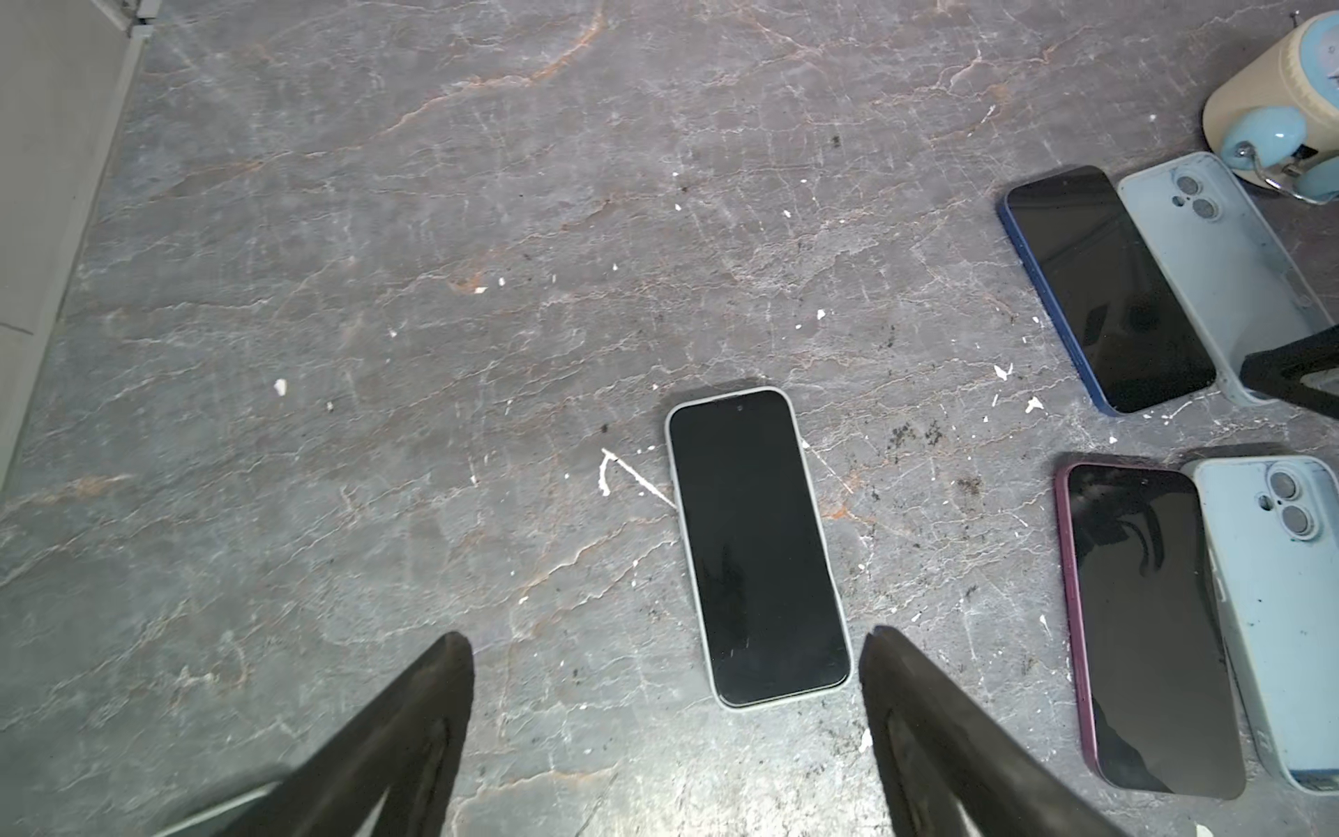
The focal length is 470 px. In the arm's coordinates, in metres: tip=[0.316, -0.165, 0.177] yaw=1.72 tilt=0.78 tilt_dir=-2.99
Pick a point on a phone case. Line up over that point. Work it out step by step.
Phone case: at (1220, 242)
Where the gripper would land: (665, 599)
Offset right in the picture ≈ 0.362 m
Offset up in the picture ≈ 0.199 m
Picture right, in the arm's axes = (cos(yaw), sin(yaw)) = (cos(1.72), sin(1.72)) = (-0.149, 0.989)
Picture up, in the arm's axes = (-sin(yaw), cos(yaw)) = (-0.989, -0.149)
Move = offset right * picture right + offset up * picture up = 0.362 * (-0.149, 0.989) + 0.199 * (-0.989, -0.149) = (-0.251, 0.328) m
Goal = tip + move = (0.316, -0.165) + (-0.251, 0.328) = (0.065, 0.163) m
Length of the move = sqrt((-0.251)^2 + 0.328^2) = 0.413 m
Lined up already (within 0.02 m)? 0.413 >= 0.02, so no
